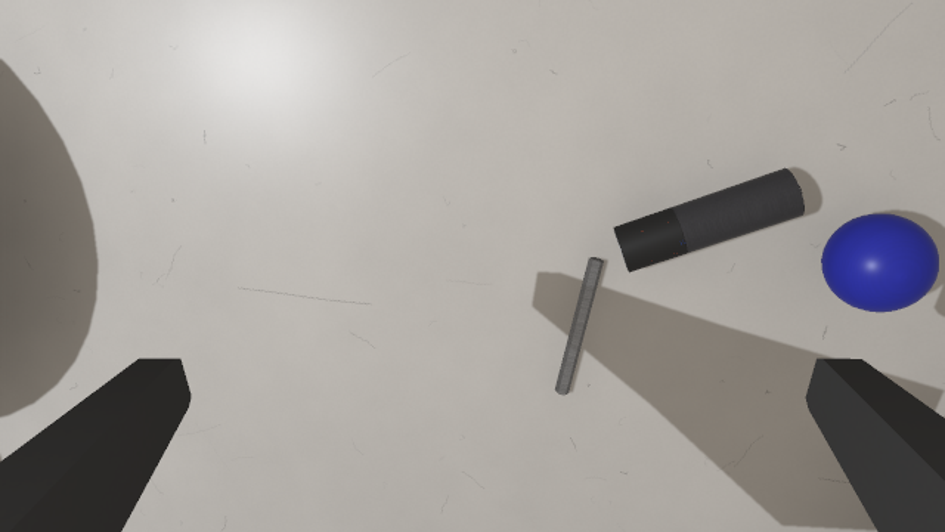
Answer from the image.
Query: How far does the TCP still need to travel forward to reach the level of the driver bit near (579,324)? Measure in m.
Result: around 0.082 metres
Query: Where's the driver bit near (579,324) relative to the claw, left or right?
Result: right
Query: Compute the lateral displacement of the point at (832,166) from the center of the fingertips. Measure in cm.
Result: right: 9.7 centimetres
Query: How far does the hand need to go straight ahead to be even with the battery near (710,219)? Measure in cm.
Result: around 7.6 centimetres
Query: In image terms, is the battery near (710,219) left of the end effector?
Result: no
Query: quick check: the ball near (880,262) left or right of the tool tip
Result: right
